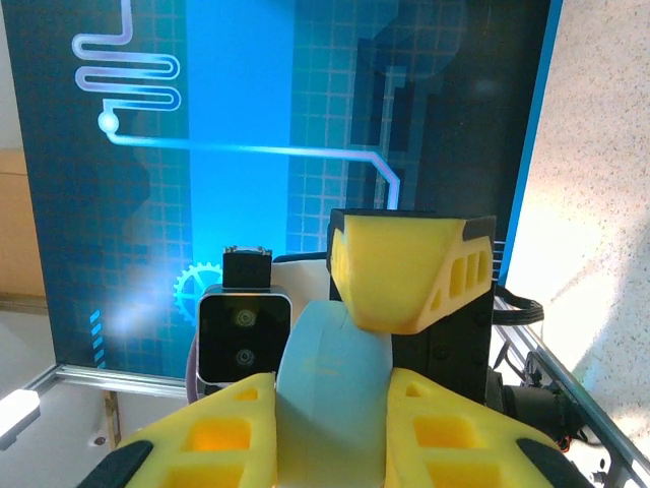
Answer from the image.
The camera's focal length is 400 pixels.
### I'd like the distance from the camera to the case at <330, 391>.
About 0.078 m from the camera.

### Looking at this photo, what's the depth of pixel <424, 117>?
0.695 m.

### How far is pixel <25, 349> from the case at <330, 391>?
The distance is about 1.686 m.

### What's the camera's distance to pixel <307, 467>?
Estimated at 0.074 m.

### Give me the range from the camera to pixel <25, 349>.
1.363 m or so.

### Guess how far pixel <633, 47> is from the lens.
0.409 m, roughly.

### How far back from the lens is pixel <499, 147>?
Close to 0.699 m.

### Which of pixel <209, 180> or pixel <55, 389> is the shorter distance from the camera?
Pixel <209, 180> is the nearer one.

